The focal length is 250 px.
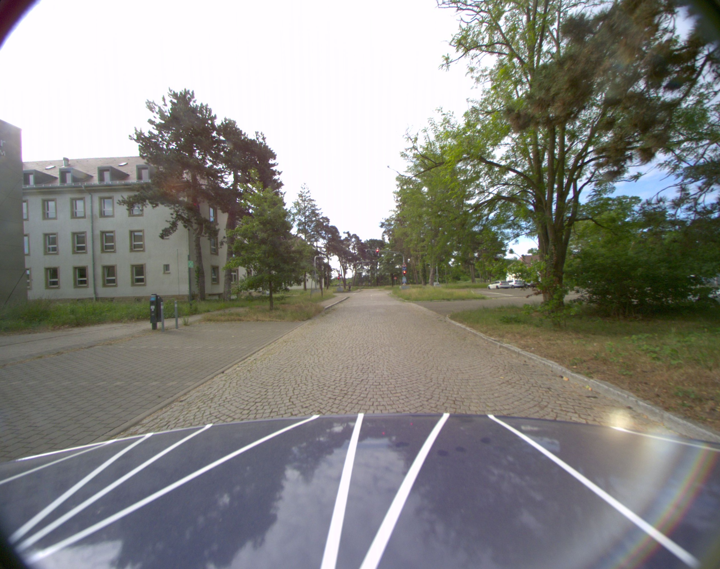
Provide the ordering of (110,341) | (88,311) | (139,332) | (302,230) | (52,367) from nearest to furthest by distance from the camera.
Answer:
(52,367)
(110,341)
(139,332)
(88,311)
(302,230)

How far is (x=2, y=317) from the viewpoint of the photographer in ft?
31.5

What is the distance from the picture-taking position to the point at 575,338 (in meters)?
6.44

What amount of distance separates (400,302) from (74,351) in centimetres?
1850

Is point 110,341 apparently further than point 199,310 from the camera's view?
No

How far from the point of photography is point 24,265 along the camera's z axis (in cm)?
1313

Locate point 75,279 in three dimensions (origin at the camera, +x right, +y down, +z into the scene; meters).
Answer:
(-28.88, -0.75, 25.50)

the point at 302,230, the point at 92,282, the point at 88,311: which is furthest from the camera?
the point at 302,230

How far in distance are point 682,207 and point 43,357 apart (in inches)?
647

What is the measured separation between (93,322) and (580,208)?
2053 cm

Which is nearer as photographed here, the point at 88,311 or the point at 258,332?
the point at 258,332

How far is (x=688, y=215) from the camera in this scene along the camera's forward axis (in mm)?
6327

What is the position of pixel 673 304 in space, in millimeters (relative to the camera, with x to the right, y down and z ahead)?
(8619, 459, 6976)

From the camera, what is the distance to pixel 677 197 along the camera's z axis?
623cm

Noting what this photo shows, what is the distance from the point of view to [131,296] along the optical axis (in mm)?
25287

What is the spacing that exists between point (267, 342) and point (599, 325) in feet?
34.0

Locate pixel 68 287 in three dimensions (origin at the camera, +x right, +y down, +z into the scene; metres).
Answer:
(-29.61, -0.03, 25.57)

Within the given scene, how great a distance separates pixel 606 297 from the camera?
8.23 m

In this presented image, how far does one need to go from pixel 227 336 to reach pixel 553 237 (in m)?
11.6

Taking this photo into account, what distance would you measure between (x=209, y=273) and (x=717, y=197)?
33496 millimetres

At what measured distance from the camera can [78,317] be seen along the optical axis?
10.6 meters

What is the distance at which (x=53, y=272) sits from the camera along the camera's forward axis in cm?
2622

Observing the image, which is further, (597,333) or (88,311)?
(88,311)
